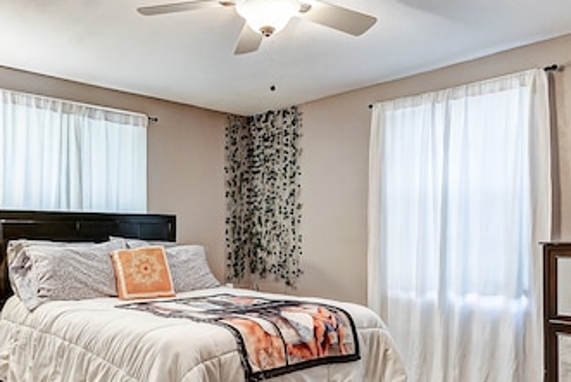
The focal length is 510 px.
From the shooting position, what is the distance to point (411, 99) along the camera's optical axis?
4261mm

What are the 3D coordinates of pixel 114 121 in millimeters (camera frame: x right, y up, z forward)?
(-1480, 589, 4350)

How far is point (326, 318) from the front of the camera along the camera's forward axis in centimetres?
270

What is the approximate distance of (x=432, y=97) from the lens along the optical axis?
13.6 feet

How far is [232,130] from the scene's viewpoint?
545 centimetres

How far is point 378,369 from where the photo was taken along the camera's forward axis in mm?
2940

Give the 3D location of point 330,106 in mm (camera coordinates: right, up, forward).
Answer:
(390, 767, 4916)

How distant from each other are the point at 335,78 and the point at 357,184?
3.07 feet

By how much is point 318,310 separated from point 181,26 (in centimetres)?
186

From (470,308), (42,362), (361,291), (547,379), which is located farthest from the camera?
(361,291)

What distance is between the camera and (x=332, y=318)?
8.96 ft

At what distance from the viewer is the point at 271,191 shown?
17.5ft

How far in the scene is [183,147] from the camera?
16.3 feet

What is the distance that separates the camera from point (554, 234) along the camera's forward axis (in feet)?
11.6

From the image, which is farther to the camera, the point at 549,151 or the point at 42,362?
the point at 549,151

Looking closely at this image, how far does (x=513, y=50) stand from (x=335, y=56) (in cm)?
121

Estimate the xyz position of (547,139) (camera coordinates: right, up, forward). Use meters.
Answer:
(1.67, 0.32, 3.58)

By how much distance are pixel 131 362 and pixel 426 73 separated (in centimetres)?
321

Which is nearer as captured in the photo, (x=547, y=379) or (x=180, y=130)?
(x=547, y=379)

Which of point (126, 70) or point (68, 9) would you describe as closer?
point (68, 9)

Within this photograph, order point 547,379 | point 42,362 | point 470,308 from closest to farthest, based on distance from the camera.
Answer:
point 42,362, point 547,379, point 470,308

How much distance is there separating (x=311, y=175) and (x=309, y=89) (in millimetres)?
827

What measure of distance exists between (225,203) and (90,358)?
120 inches
